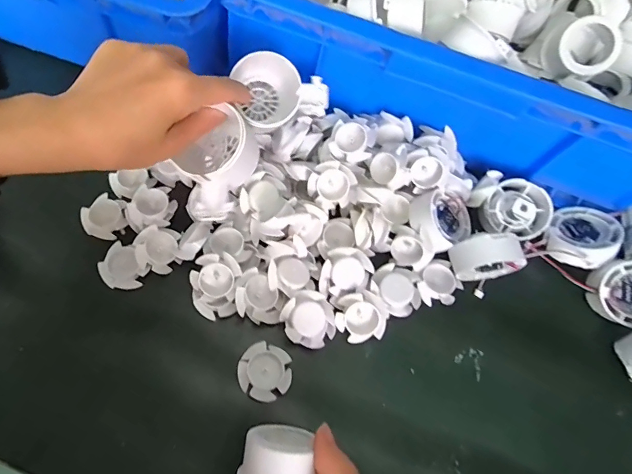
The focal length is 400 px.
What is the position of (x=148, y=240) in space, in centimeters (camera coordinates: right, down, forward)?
(-14.3, 0.2, 32.6)

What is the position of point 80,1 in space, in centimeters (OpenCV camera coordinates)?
(-20.5, -20.5, 31.7)

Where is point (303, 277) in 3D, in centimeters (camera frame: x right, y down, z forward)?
(-1.1, 3.2, 32.8)

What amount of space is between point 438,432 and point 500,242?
15.4cm

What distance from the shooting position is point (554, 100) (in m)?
0.32

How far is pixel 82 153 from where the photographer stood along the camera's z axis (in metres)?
0.22

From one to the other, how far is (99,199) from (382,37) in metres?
0.28

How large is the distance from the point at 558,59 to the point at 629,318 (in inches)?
8.88

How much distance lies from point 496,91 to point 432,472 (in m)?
0.29

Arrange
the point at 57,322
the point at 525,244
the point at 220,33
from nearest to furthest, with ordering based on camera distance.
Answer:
the point at 57,322 → the point at 220,33 → the point at 525,244

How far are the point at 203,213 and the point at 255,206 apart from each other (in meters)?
0.06

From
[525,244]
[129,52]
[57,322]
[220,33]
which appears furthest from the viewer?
[525,244]

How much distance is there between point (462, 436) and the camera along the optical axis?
32.7 centimetres

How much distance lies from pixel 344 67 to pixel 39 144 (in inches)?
9.70

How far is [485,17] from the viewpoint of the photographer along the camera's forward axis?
0.38m

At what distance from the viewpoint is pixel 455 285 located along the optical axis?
36.1 cm

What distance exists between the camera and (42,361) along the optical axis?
0.983 feet

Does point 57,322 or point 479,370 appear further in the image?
point 479,370

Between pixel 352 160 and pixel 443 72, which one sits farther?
pixel 352 160

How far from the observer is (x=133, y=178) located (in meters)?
0.36

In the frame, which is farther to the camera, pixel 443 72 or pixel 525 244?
pixel 525 244

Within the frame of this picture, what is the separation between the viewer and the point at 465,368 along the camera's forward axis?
1.146ft

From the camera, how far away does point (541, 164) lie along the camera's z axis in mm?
386
